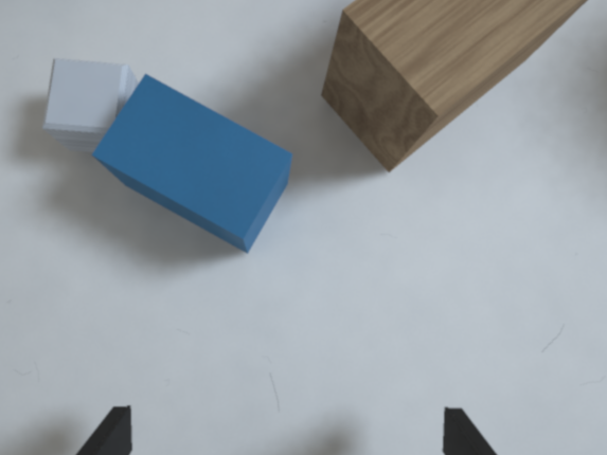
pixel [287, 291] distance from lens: 17.3cm.
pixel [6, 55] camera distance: 18.0cm.
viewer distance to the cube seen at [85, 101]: 15.5cm.
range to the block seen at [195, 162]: 14.3cm.
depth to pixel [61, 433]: 15.9cm.
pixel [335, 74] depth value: 16.5cm.
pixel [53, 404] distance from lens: 16.0cm.
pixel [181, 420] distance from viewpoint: 16.3cm.
